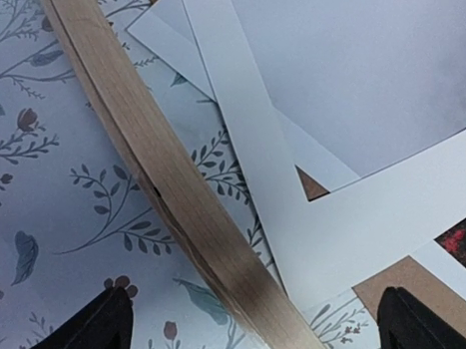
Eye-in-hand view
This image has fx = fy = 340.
Lining my fingers up with the wood strip located at x=154, y=154 takes a sideways move of 1.5 inches left.
In the gripper's frame, the wood strip located at x=154, y=154 sits relative to its pointing line, up or down, at 1.0 inches up.
The z-distance from the camera to the wood strip located at x=154, y=154 is 5.0 inches.
